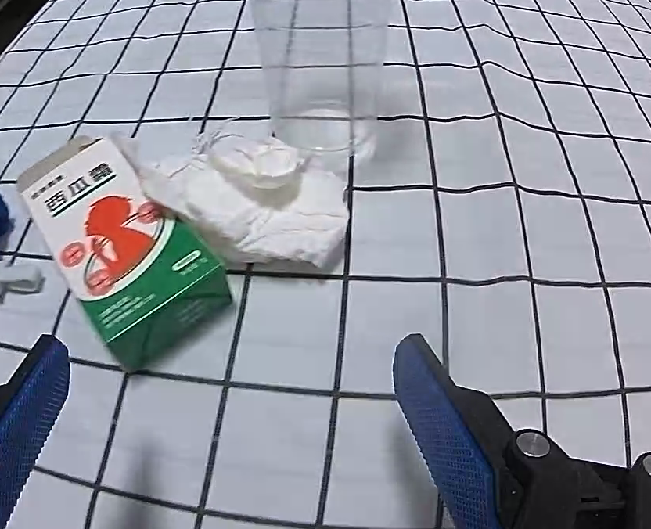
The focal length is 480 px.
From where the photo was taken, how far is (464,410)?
0.092 metres

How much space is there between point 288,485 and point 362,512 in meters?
0.026

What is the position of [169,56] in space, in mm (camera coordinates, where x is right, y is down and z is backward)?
(-98, -136, -281)

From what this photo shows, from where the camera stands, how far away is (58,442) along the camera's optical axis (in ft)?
0.499

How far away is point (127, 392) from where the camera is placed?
0.541 feet

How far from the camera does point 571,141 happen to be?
0.764 ft

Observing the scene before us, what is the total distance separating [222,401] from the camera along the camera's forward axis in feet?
0.538

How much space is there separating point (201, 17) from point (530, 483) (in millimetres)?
343

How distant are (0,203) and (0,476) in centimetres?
17.9

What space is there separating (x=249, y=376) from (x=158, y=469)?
0.047 m

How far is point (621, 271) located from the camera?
0.189 m

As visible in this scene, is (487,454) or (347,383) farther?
(347,383)

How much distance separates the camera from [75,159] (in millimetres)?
195

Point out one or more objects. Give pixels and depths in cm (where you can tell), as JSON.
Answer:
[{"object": "clear cup", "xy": [319, 46]}, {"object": "carton", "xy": [127, 250], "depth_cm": 16.7}]

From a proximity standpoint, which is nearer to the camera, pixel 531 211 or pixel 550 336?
pixel 550 336

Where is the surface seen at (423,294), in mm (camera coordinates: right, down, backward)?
(39, 12, -186)

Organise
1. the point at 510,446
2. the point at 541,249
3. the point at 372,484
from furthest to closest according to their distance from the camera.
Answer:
the point at 541,249 > the point at 372,484 > the point at 510,446

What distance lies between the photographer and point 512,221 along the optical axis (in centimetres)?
20.1
